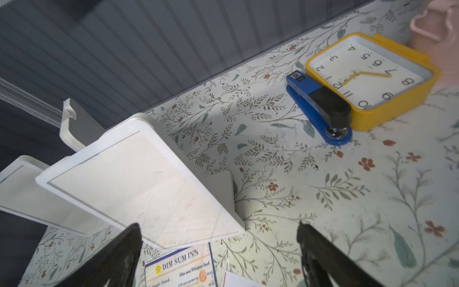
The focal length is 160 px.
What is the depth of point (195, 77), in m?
0.547
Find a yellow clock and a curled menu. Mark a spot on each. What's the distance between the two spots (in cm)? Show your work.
Yellow clock: pixel (381, 75), depth ≈ 23.3 cm
Curled menu: pixel (185, 268), depth ≈ 26.6 cm
Difference across the image ≈ 40.9 cm
Depth difference = 26.6 - 23.3 = 3.3 cm
Distance = √(difference across the image² + depth difference²) = √(40.9² + 3.3²) = 41.0 cm
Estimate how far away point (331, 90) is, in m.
0.237
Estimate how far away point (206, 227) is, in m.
0.245
